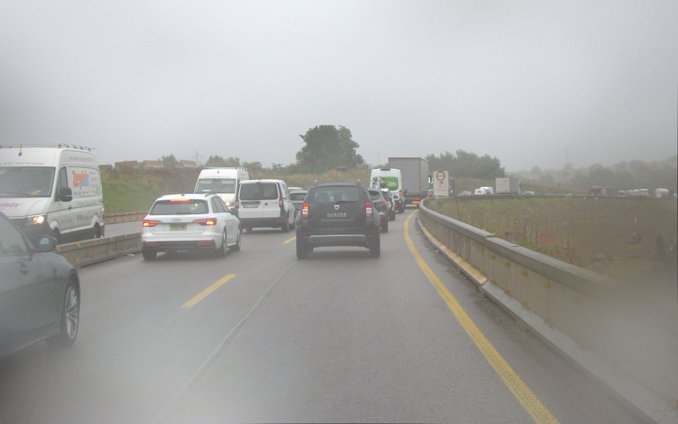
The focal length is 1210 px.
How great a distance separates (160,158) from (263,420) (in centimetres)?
1746

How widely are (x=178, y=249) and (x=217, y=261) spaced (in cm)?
84

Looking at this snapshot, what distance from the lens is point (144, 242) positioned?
25.1 m

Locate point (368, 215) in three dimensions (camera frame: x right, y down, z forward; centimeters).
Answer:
(65, 16, 2499)

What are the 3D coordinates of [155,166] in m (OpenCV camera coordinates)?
(-3.78, -0.85, 25.20)

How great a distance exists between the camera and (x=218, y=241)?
2528 centimetres

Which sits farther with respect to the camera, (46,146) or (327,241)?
(46,146)

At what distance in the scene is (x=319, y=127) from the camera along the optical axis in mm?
24992

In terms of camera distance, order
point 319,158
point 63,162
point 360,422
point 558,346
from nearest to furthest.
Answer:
point 360,422
point 558,346
point 319,158
point 63,162

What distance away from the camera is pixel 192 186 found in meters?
25.2

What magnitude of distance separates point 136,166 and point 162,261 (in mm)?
2044

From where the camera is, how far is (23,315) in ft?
24.7

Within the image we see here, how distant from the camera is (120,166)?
82.6 feet

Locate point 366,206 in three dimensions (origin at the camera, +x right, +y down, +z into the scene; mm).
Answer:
(621, -33, 25045)

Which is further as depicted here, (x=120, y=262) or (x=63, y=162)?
(x=63, y=162)

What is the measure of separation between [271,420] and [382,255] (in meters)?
17.1

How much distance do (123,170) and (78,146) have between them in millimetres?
3246

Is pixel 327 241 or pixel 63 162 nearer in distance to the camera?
pixel 327 241

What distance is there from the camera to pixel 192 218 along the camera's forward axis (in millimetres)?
25205

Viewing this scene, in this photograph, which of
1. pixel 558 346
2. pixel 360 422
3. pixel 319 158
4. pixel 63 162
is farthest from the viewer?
pixel 63 162

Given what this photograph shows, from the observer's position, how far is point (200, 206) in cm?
2532

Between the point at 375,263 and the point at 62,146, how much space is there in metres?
8.10

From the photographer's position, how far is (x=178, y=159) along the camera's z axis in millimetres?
25221
